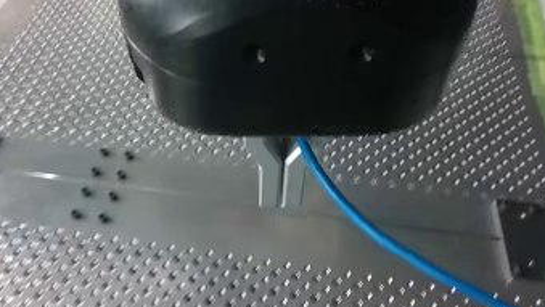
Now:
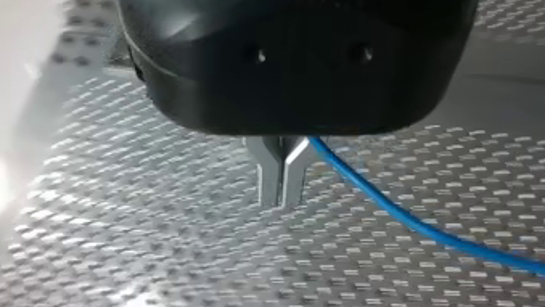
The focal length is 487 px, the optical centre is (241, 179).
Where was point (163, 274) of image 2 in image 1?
out of view
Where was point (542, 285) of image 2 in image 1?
out of view
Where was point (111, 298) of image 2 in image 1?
out of view
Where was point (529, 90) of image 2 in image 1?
[316, 223]
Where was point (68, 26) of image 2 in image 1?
out of view
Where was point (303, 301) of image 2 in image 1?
out of view
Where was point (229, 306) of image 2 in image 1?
out of view
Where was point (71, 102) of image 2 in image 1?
out of view
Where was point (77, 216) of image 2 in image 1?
out of view
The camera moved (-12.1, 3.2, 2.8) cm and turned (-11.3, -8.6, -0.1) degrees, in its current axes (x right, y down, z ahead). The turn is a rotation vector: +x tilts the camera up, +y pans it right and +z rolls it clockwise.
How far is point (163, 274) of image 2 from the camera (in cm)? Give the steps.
Same point in image 1: out of view, so can't triangulate
Depth by eye ≈ 42.9 cm
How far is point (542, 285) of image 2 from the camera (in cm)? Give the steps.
Same point in image 1: out of view, so can't triangulate
Depth by eye ≈ 38.9 cm
